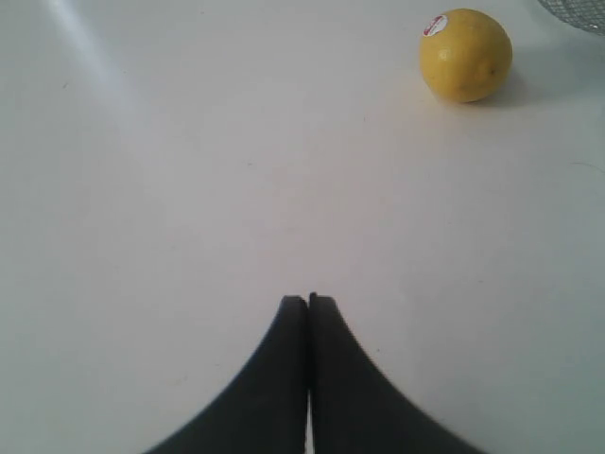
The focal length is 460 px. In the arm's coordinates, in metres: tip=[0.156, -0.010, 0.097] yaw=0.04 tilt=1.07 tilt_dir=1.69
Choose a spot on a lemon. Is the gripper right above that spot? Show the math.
Lemon: at (465, 56)
Going straight down, the gripper lands at: (341, 442)
Gap right in the image ≈ 0.091 m
Gap up in the image ≈ 0.203 m
Image right, in the arm's axes = (cos(yaw), sin(yaw)) = (cos(0.04), sin(0.04)) = (0.999, 0.040)
Image up, in the arm's axes = (-sin(yaw), cos(yaw)) = (-0.040, 0.999)
Move = gap right * image right + gap up * image up = 0.091 * (0.999, 0.040) + 0.203 * (-0.040, 0.999) = (0.083, 0.206) m
New position = tip + move = (0.156, -0.010) + (0.083, 0.206) = (0.239, 0.196) m
Length of the move = sqrt(0.083^2 + 0.206^2) = 0.222 m
Lined up (within 0.02 m)? 0.222 >= 0.02, so no
